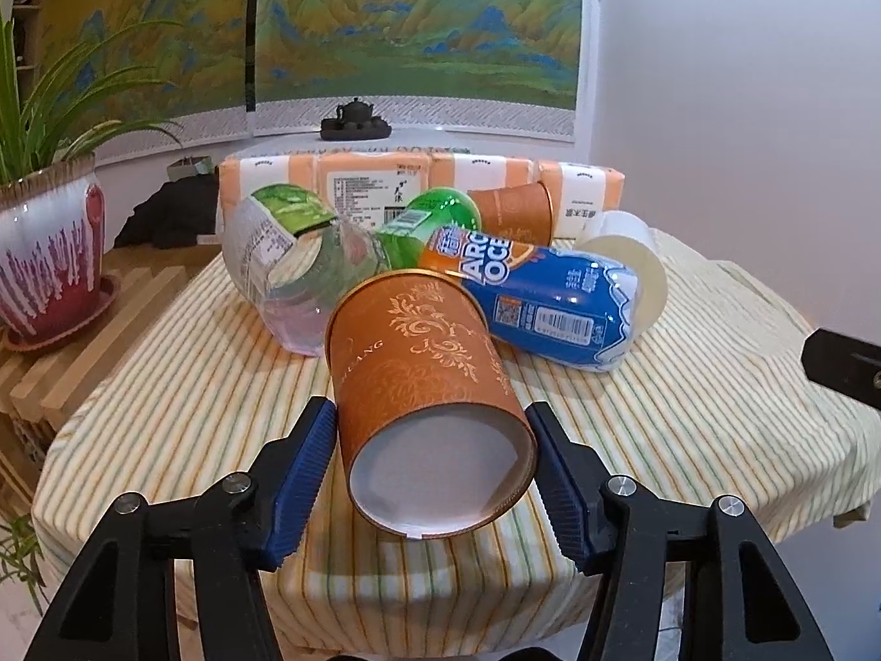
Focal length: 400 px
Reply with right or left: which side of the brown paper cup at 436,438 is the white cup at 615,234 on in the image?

Right.

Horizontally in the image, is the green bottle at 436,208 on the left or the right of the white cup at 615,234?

Left.

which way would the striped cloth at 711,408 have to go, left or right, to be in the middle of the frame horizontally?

Left.

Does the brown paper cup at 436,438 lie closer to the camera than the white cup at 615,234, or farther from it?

Closer.

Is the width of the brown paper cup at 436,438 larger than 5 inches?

No.

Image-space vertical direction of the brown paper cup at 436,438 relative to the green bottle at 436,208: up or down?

Down.

